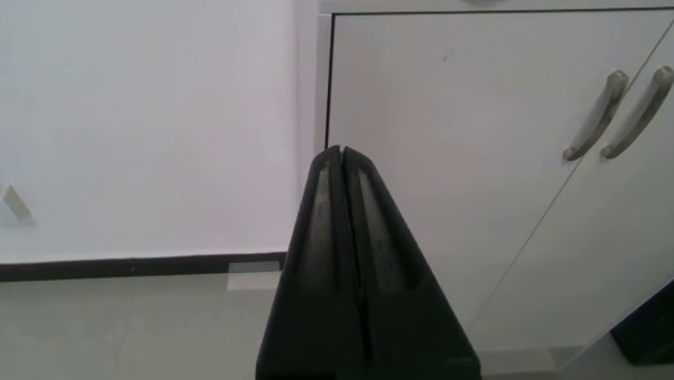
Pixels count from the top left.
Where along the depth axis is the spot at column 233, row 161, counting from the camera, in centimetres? 68.2 centimetres.
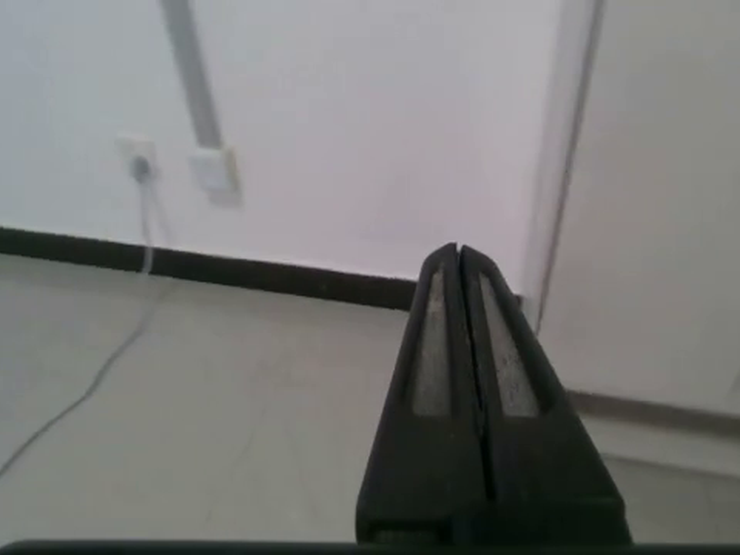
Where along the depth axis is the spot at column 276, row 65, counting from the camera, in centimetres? 74.3 centimetres.
